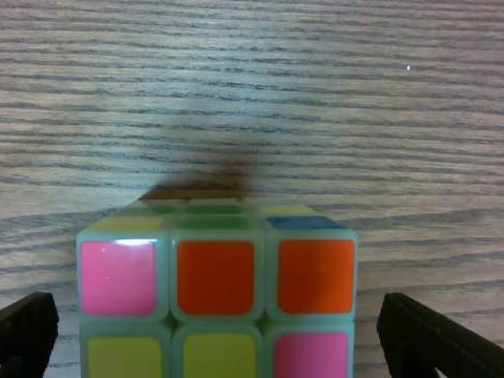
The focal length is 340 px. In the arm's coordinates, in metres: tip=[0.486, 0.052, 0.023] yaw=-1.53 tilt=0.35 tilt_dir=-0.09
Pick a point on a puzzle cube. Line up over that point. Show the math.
Puzzle cube: at (217, 275)
Where the gripper would land: (211, 312)
Offset right in the image ≈ 0.000 m
Offset up in the image ≈ 0.020 m
Image right, in the arm's axes = (cos(yaw), sin(yaw)) = (cos(-1.53), sin(-1.53)) = (0.041, -0.999)
Image up, in the arm's axes = (-sin(yaw), cos(yaw)) = (0.999, 0.041)
Move = offset right · image right + offset up · image up = 0.000 · (0.041, -0.999) + 0.020 · (0.999, 0.041) = (0.020, 0.001) m
Target = tip + move = (0.486, 0.052) + (0.020, 0.001) = (0.506, 0.053) m
Length of the move = √(0.020² + 0.001²) = 0.02002 m
Lined up already (within 0.02 m)? 0.02002 ≥ 0.02, so no
